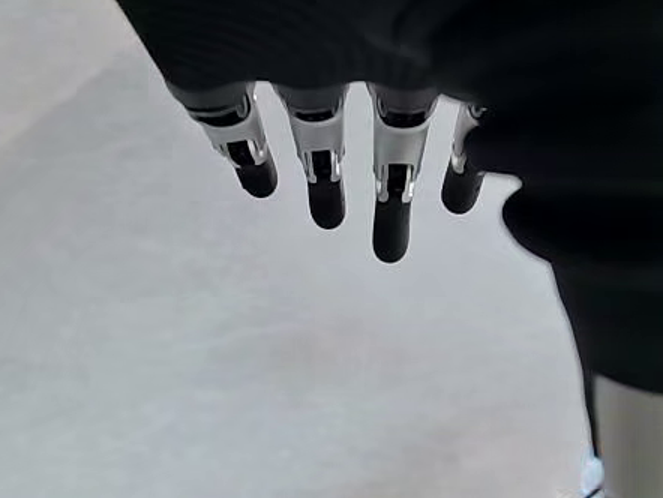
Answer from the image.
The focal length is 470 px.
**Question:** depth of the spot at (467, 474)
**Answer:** ~0.497 m

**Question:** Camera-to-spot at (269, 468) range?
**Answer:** ~0.548 m

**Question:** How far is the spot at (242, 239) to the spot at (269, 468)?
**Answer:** ~0.316 m

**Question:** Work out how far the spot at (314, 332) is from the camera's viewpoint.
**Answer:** ~0.610 m

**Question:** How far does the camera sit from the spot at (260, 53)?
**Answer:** ~0.075 m

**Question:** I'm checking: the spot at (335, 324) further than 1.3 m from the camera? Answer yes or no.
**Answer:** no

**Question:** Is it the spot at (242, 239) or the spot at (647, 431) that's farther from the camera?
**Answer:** the spot at (242, 239)

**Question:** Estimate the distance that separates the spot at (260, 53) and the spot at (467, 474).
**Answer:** ~0.534 m

